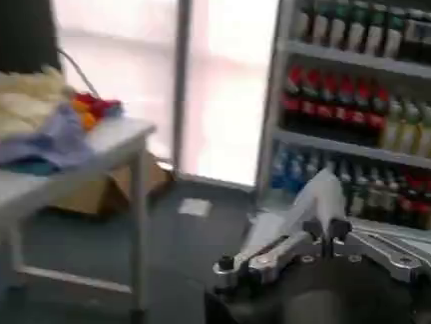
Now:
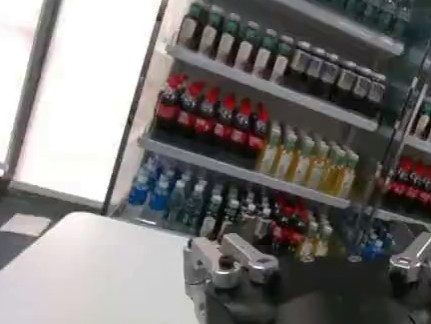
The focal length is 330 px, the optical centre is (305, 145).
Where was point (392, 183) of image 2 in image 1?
out of view
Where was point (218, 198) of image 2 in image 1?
[347, 176]
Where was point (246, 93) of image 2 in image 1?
[362, 73]
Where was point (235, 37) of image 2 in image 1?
[346, 21]
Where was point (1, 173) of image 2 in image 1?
[169, 167]
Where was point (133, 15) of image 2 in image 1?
[245, 16]
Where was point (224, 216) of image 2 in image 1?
[354, 192]
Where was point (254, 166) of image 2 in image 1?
[378, 144]
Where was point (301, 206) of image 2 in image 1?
[429, 178]
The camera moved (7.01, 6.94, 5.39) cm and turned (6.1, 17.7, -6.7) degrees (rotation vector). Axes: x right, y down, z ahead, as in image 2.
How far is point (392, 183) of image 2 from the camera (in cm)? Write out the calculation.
Same point in image 1: out of view, so can't triangulate
Depth by eye ≈ 149.5 cm
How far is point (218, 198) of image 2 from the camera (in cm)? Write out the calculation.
Same point in image 1: (347, 176)
Lens distortion: small
Corrected for the turn = (347, 176) rotated by (-6.1, -17.7, 6.7) degrees = (238, 211)
Shift in x = 238 − 218 = 20 px
Pixels from centre = 238 − 305 = -67 px
Depth = (focal length × move right − pixels from centre × move ahead) ÷ shift = (330 × 7.01 − (-67) × 5.39) ÷ 20 = (2313.3 − (-361.13)) ÷ 20 = 2674.43 ÷ 20 = 133.7 cm
